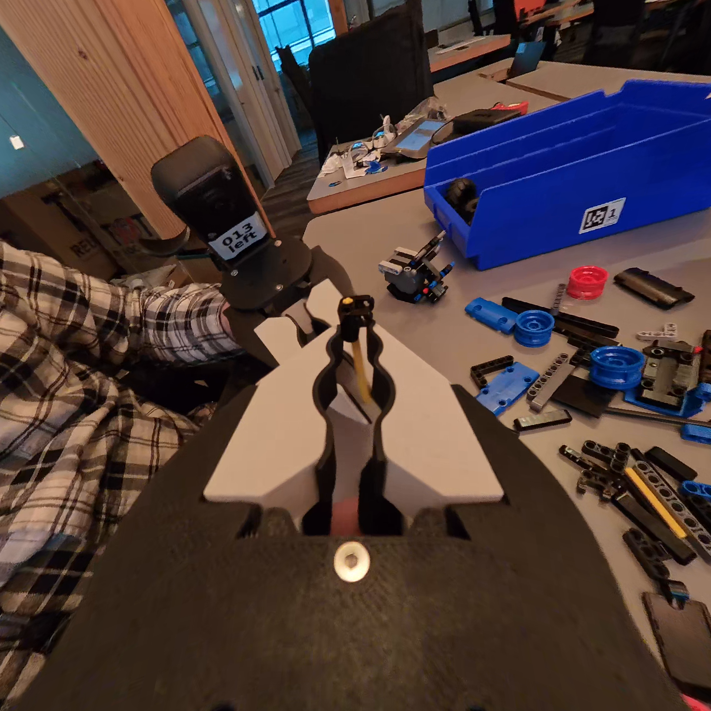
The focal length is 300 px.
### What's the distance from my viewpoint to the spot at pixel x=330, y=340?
11.7 centimetres.

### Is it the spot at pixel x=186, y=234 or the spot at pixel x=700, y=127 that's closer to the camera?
The spot at pixel x=700, y=127.

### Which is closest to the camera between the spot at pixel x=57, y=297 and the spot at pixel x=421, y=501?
The spot at pixel x=421, y=501.

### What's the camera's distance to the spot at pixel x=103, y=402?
28.5 centimetres.

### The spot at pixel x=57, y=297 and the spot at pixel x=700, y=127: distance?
64.6 centimetres.

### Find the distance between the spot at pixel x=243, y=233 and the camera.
21.1 centimetres.

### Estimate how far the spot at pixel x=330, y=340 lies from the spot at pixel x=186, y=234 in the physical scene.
57.4 centimetres.

